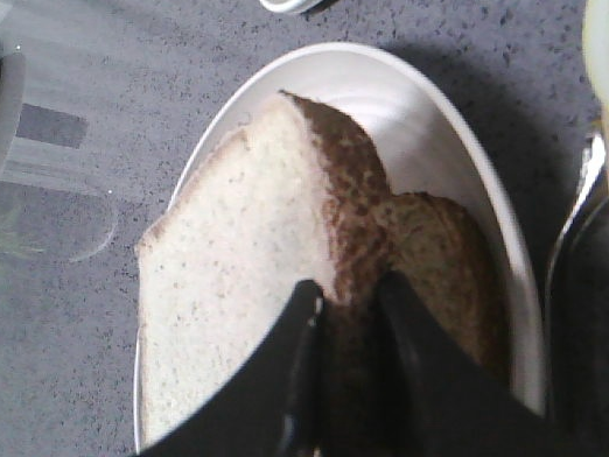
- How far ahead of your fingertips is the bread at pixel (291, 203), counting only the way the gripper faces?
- 1.8 cm
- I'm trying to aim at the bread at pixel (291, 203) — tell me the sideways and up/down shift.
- left 1.5 cm; up 1.8 cm
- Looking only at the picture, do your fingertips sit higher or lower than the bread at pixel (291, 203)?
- lower
